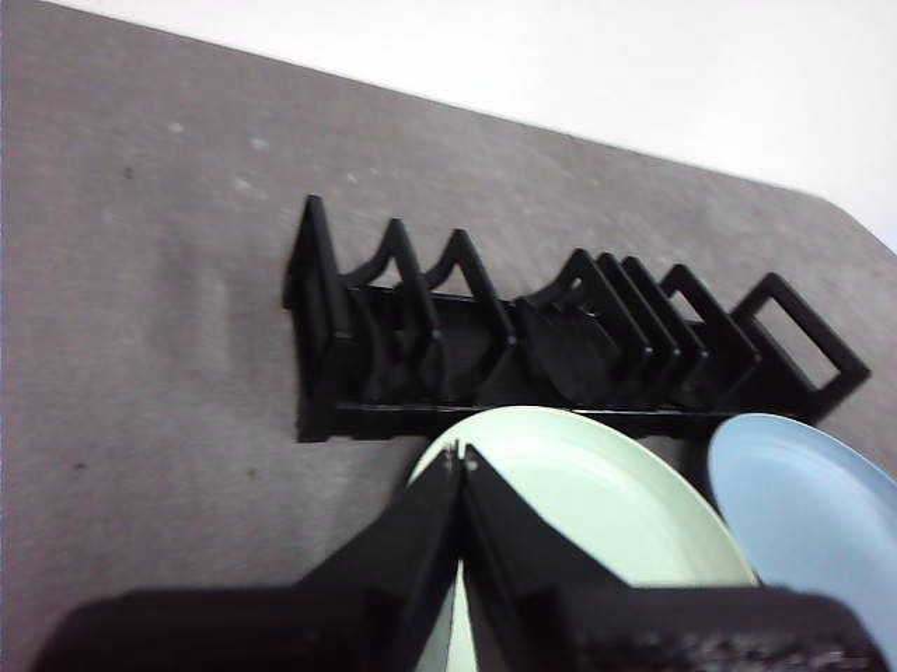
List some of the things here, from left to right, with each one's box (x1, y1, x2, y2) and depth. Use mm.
1. black dish rack: [283, 196, 870, 441], 388 mm
2. light green plate: [411, 406, 757, 672], 379 mm
3. blue plate: [709, 414, 897, 669], 442 mm

